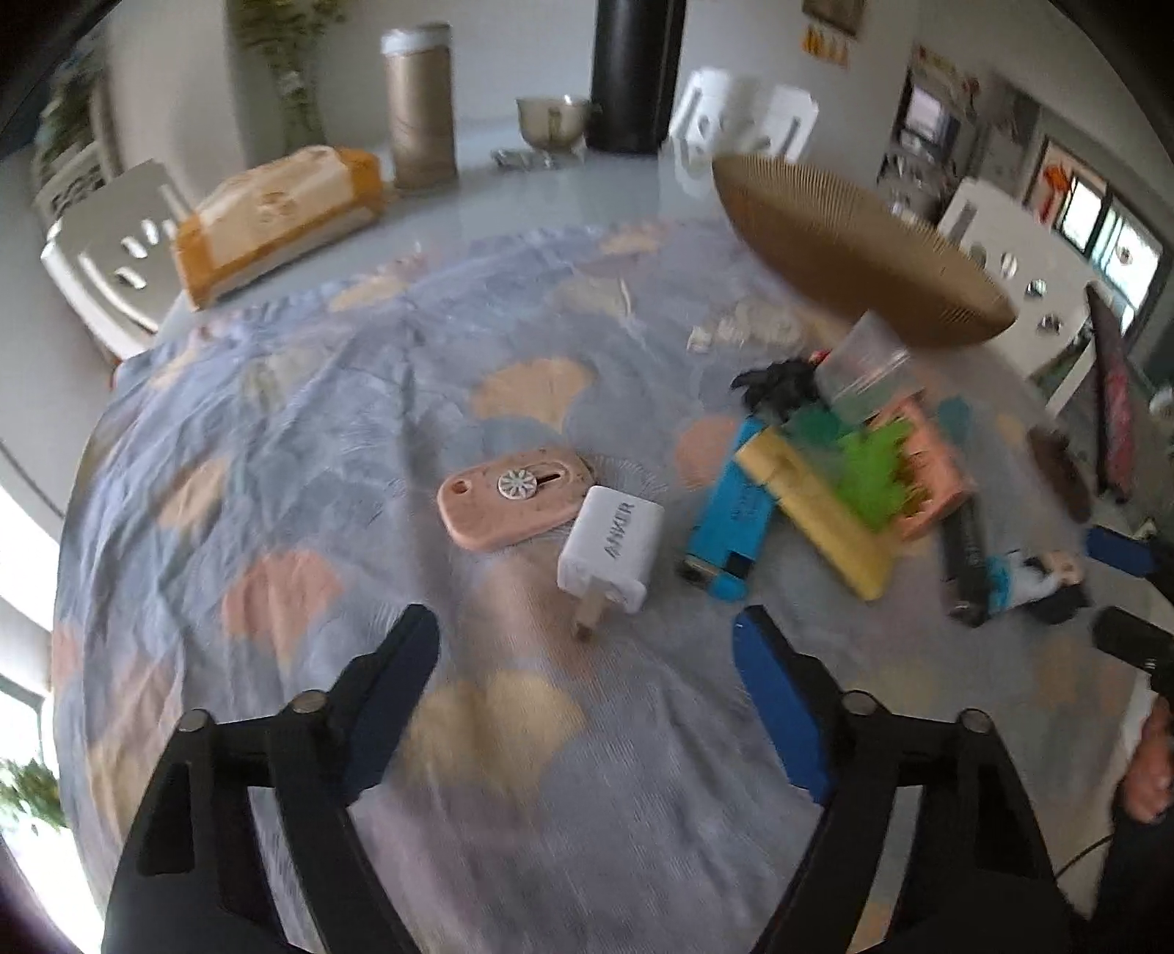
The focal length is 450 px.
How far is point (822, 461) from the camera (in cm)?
17.9
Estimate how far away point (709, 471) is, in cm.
17.8
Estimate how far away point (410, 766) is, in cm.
10.6
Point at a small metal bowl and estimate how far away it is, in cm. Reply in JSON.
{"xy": [555, 122], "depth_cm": 44.1}
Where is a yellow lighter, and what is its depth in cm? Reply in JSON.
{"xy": [815, 518], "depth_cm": 14.8}
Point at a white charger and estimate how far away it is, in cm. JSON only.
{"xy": [613, 547], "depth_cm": 12.7}
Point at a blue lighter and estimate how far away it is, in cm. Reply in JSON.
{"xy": [731, 533], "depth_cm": 14.8}
